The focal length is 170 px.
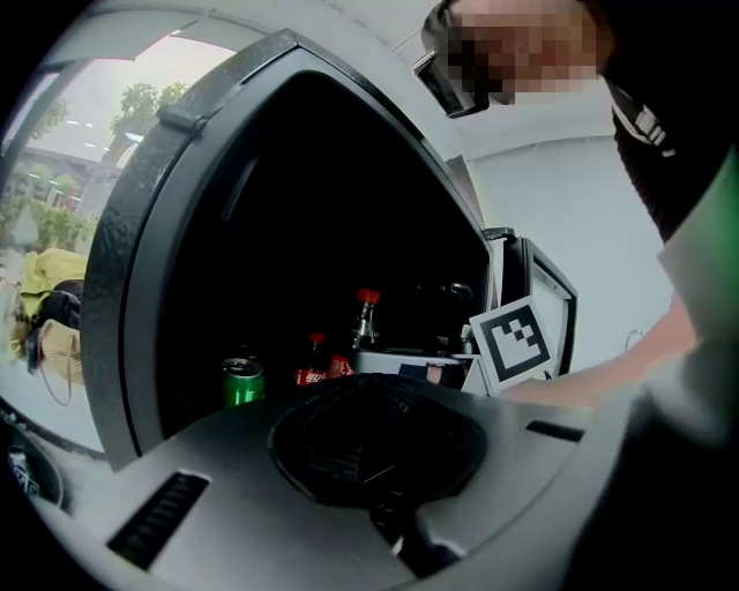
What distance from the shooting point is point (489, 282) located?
242 mm

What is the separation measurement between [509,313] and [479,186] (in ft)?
6.641

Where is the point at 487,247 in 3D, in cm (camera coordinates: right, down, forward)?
(17.6, -6.6, 22.8)

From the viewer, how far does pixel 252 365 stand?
0.188m

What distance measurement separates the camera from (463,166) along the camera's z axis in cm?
73.0

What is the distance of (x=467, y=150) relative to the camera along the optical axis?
149.9cm

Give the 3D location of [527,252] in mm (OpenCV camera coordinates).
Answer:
(241, -61, 212)

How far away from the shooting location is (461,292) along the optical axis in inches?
9.98

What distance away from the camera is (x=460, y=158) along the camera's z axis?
0.758 m

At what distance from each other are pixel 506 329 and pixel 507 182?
197.6 centimetres

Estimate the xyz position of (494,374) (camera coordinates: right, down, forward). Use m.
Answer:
(0.094, 0.063, 0.109)

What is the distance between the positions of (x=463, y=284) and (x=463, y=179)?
785mm

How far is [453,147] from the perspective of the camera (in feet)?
4.579

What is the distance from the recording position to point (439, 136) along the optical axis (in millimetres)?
1237

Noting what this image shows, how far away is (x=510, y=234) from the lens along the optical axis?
0.734ft

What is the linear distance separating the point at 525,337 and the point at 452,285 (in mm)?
156
